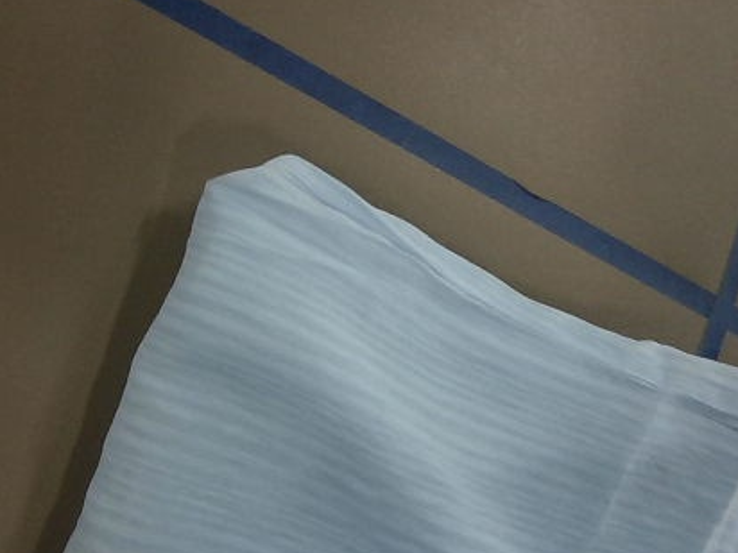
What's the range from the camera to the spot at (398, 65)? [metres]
0.273 m
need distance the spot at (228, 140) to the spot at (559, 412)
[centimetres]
14.3 cm
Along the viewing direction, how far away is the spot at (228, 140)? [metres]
0.251 m
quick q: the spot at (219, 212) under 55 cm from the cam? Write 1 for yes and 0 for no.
1
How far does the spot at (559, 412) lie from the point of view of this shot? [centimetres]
28.6 cm
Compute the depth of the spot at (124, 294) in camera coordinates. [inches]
9.4 in
